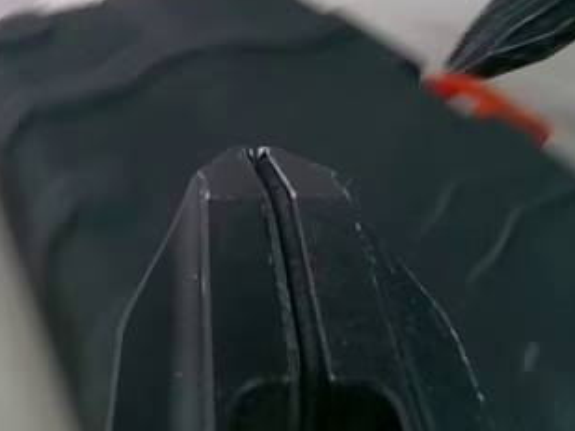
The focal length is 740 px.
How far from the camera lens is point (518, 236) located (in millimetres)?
191

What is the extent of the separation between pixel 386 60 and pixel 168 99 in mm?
75

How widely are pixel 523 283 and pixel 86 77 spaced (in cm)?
14.5

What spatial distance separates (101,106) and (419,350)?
0.177 m

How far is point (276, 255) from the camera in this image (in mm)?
69

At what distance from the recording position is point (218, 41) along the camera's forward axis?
25.4 cm

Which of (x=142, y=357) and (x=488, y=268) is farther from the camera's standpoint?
(x=488, y=268)

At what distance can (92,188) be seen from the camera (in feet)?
0.638

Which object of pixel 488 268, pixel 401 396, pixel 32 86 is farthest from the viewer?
pixel 32 86

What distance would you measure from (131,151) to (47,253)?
0.040 metres

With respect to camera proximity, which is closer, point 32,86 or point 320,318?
point 320,318

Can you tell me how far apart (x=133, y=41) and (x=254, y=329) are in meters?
0.209

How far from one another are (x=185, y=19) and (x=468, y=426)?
0.756 feet

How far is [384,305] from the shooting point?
2.65 inches

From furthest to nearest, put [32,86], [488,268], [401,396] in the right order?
[32,86]
[488,268]
[401,396]

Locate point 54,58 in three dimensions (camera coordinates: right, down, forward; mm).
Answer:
(-80, -54, 244)

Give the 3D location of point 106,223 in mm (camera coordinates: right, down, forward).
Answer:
(-46, 2, 186)

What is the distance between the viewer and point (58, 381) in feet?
0.660

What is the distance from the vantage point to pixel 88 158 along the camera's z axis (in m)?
0.204

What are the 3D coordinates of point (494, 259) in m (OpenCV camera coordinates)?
(0.049, 0.010, 0.185)

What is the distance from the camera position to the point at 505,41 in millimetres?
293

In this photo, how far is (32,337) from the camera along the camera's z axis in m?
0.213

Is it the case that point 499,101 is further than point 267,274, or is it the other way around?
point 499,101
